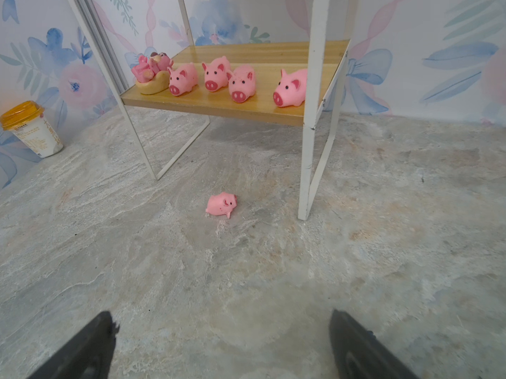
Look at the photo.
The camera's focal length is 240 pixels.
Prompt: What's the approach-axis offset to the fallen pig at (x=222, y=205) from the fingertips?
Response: about 25.3 centimeters

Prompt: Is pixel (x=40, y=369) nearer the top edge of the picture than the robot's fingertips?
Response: no

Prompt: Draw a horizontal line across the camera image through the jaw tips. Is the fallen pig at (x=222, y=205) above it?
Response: yes

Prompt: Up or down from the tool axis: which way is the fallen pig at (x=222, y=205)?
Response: down

